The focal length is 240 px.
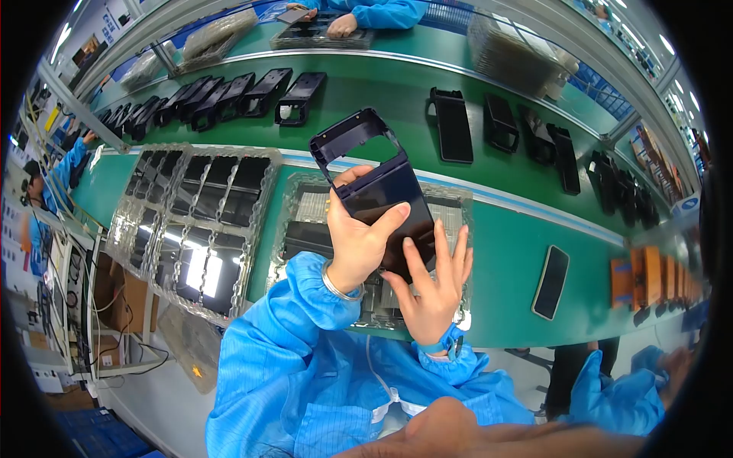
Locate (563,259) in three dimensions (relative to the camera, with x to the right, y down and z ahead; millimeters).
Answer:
(478, 79, 391)

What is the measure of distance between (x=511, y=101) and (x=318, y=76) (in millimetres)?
597

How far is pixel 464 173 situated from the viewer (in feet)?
1.52

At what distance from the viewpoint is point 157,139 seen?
0.56 m

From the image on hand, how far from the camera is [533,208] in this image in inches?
16.49

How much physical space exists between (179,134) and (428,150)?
768 mm

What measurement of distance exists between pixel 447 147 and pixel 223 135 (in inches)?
23.06

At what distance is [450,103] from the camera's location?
485mm

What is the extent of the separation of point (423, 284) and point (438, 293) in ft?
0.07

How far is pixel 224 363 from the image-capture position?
0.840 ft

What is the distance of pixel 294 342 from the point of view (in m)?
0.30

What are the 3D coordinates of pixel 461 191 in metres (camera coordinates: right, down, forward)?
(0.208, -0.071, 0.446)

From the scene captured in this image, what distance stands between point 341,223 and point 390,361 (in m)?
0.32

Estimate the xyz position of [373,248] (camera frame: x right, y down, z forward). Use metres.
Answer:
(0.014, 0.022, 0.230)

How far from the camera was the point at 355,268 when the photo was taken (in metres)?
0.24

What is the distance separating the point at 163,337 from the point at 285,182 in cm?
90.3

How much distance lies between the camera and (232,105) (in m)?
0.52

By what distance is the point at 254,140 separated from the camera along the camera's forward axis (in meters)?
0.53
